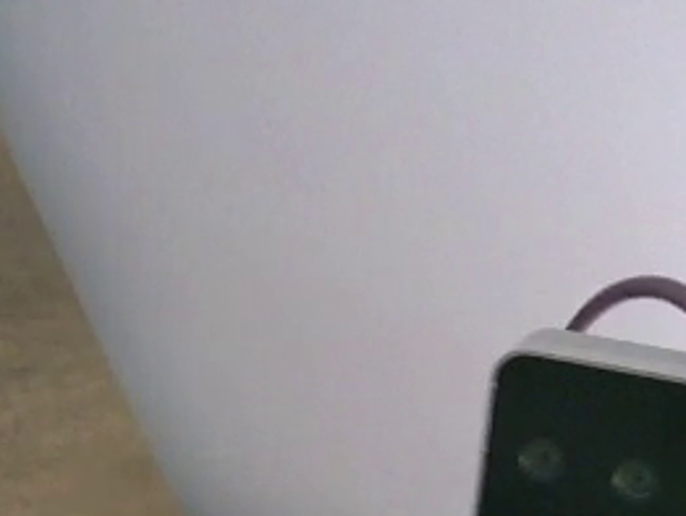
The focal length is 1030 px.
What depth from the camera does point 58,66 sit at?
81.3cm

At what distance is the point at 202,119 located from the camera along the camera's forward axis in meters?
0.78

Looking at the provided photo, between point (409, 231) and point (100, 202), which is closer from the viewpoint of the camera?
point (409, 231)

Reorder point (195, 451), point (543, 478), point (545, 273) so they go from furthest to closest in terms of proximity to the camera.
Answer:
point (195, 451) > point (545, 273) > point (543, 478)

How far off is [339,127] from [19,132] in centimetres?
25.3

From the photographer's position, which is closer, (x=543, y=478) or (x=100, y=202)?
(x=543, y=478)

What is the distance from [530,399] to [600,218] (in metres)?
0.55

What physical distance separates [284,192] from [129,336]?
16.2 cm

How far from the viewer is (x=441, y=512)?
733 millimetres

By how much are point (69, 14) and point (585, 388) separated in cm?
71.0

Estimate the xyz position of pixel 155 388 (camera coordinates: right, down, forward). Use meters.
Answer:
(-0.143, 0.101, 0.784)

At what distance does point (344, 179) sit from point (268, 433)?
0.20m

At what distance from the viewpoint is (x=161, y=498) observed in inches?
27.77

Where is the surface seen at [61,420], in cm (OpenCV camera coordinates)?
(-17.7, 10.2, 64.3)

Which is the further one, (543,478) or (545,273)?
(545,273)

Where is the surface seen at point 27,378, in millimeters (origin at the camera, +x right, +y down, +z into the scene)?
(-194, 75, 634)

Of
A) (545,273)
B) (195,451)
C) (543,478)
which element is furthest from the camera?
(195,451)

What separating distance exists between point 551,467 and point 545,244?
55.4 cm

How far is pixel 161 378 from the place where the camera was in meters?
0.78

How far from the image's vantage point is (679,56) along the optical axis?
70.4 cm

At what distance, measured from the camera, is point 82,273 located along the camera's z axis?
2.630 ft

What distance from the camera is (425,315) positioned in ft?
2.43

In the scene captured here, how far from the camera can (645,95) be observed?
70.9cm
